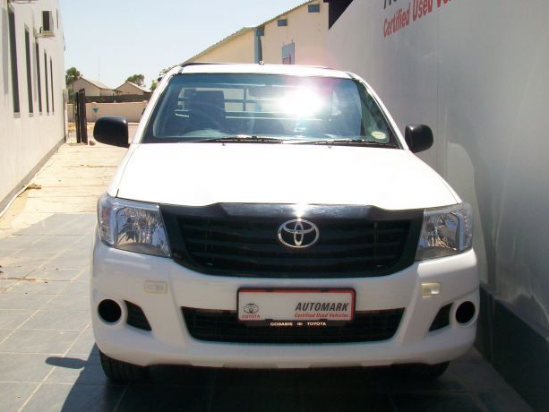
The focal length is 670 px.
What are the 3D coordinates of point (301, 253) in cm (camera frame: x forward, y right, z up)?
(291, 12, -21)

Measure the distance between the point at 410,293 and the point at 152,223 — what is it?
1.18m

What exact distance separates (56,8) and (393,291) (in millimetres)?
17735

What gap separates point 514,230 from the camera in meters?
3.79

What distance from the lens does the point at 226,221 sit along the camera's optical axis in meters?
2.89

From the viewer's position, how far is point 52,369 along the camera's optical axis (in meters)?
3.88

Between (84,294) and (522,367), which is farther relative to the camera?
(84,294)

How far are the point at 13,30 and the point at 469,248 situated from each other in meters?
9.81

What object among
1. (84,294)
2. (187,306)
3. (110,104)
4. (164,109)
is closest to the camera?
(187,306)

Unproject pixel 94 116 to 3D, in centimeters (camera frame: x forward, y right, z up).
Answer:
(4468, -1194, 591)

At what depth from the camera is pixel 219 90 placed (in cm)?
442

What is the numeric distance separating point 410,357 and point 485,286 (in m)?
1.42

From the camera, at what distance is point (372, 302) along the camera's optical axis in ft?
9.55

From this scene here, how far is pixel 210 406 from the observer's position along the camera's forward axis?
135 inches

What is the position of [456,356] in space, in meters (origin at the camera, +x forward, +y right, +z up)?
(3.17, 0.86, -0.71)

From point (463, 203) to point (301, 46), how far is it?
67.0 ft

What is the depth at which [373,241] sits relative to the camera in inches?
117

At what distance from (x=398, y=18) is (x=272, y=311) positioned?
202 inches

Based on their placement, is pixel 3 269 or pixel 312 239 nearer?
pixel 312 239

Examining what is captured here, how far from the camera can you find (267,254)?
2.91 metres

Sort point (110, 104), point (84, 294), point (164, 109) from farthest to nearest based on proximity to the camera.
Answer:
point (110, 104), point (84, 294), point (164, 109)

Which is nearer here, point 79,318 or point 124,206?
point 124,206

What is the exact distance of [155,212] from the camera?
9.74 ft
